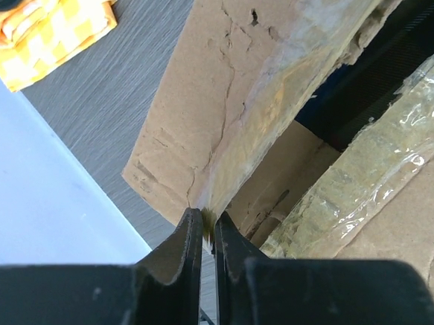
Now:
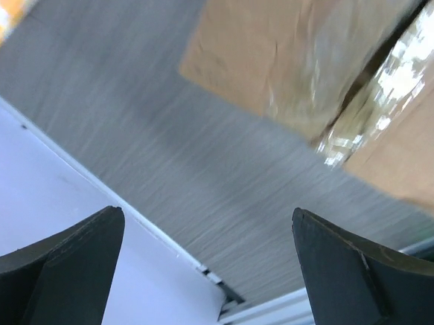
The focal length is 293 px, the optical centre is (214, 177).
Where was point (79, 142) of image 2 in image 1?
[95, 163]
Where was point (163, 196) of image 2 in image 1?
[158, 223]
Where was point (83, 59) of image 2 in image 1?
[108, 103]
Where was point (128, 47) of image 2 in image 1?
[144, 103]
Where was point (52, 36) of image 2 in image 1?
[85, 80]
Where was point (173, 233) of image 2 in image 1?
hidden
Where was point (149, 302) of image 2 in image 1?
hidden
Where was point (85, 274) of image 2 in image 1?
on the gripper
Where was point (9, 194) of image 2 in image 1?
[30, 196]
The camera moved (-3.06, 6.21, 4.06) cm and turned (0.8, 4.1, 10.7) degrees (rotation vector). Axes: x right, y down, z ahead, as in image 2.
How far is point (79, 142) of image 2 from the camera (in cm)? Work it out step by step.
Same point in image 1: (95, 163)
Lens distortion: small
Corrected for the turn = (95, 163) rotated by (-0.8, -4.1, -10.7) degrees = (70, 192)
Shift in y = 192 - 142 = 50 px
Pixels from centre = 192 - 177 = 15 px
Depth = (focal length × move down - pixels from centre × move ahead) / shift = (293 × 6.21 - 15 × 4.06) / 50 = (1819.53 - 60.9) / 50 = 1758.63 / 50 = 35.2 cm
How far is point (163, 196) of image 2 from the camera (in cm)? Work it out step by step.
Same point in image 1: (158, 223)
Lens distortion: small
Corrected for the turn = (158, 223) rotated by (-0.8, -4.1, -10.7) degrees = (146, 240)
Shift in y = 240 - 196 = 44 px
Pixels from centre = 240 - 177 = 63 px
Depth = (focal length × move down - pixels from centre × move ahead) / shift = (293 × 6.21 - 63 × 4.06) / 44 = (1819.53 - 255.78) / 44 = 1563.75 / 44 = 35.5 cm
